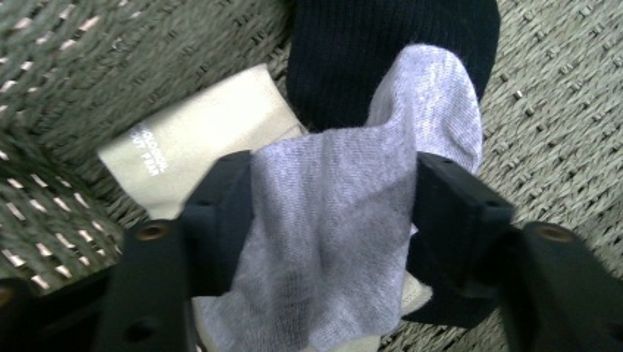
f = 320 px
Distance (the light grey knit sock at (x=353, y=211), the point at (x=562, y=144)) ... 129mm.
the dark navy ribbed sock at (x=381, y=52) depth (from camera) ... 122mm.
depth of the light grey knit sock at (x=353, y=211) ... 101mm.
